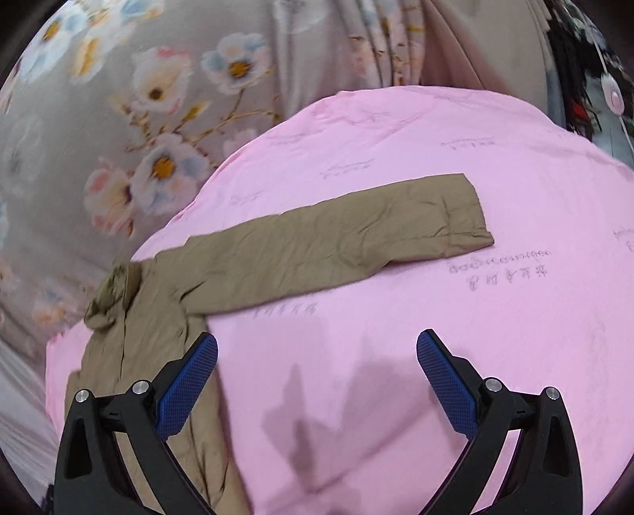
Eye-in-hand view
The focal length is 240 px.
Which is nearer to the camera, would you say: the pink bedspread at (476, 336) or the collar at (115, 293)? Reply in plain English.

Of the pink bedspread at (476, 336) and the collar at (115, 293), the lower depth value goes to the pink bedspread.

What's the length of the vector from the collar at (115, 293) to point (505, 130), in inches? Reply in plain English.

The collar at (115, 293) and point (505, 130) sit about 36.2 in from each other.

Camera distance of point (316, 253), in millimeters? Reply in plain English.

Looking through the camera, point (316, 253) is about 290 mm away.

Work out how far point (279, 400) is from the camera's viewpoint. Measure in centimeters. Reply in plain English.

The camera is separated from point (279, 400) by 20.3 cm.

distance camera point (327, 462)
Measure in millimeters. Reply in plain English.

In camera coordinates, point (327, 462) has a depth of 150 mm.

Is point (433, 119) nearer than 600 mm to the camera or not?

yes

